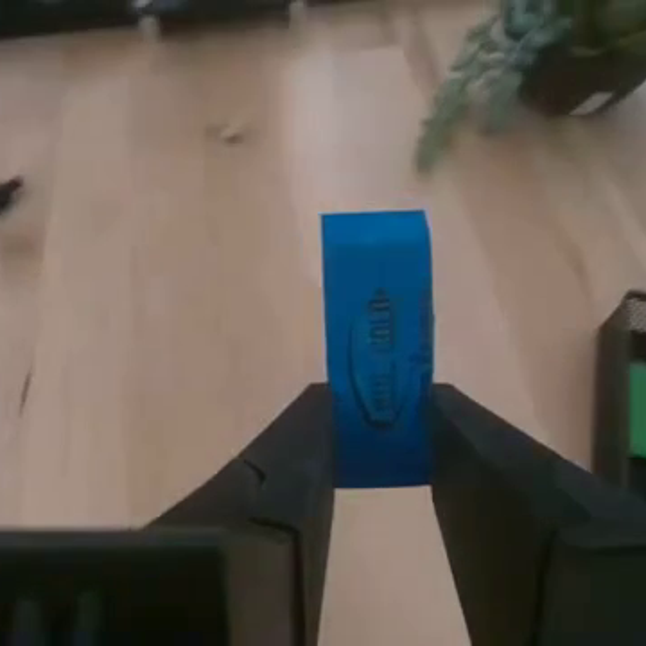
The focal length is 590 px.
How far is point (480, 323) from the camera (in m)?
0.296
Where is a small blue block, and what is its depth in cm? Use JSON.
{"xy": [377, 244], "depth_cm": 10.0}
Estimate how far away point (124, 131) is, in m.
0.367
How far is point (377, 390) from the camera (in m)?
0.101
